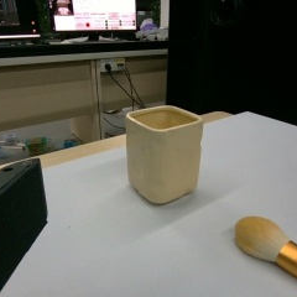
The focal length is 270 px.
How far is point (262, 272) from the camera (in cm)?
26.3
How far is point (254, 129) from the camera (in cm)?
61.3
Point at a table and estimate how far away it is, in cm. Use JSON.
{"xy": [128, 246], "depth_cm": 29.1}
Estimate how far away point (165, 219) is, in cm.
33.2
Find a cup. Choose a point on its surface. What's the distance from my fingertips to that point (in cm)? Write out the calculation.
Where the fingertips would meet: at (177, 166), depth ≈ 11.4 cm
Cup: at (165, 152), depth ≈ 31.6 cm
Forward = object depth - fingertip depth = 31.6 - 11.4 = 20.2 cm
Right of the fingertips ≈ 0.3 cm
Down from the fingertips ≈ -0.3 cm
Distance = √(forward² + right² + down²) = √(20.2² + 0.3² + (-0.3)²) = 20.2 cm
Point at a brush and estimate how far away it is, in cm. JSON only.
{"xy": [289, 254], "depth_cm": 25.5}
